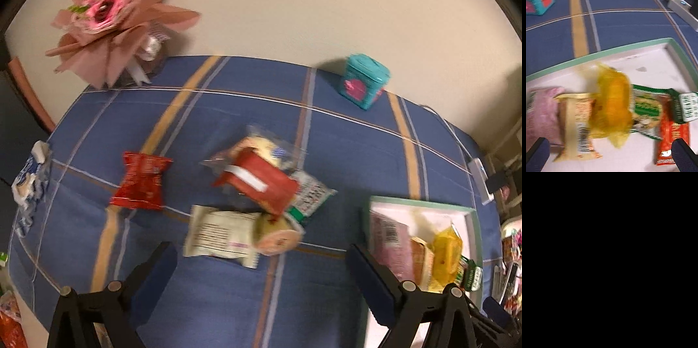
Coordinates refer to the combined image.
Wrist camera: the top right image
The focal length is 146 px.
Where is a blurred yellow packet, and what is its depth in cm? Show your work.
Position in the image: (614, 104)
Endpoints: (608, 138), (619, 71)
Apparent span = √((619 - 608)² + (138 - 71)²) = 68 px
True span ≈ 8.8 cm
Depth = focal length × true span / apparent span = 146 × 8.8 / 68 = 18.9 cm
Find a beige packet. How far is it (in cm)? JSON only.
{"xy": [578, 125], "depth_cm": 17.2}
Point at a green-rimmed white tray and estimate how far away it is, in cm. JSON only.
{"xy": [630, 47], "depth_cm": 24.3}
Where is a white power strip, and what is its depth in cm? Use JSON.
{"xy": [687, 10], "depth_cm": 29.9}
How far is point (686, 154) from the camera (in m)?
0.079
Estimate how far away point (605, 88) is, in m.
0.193
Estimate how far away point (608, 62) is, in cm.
25.3
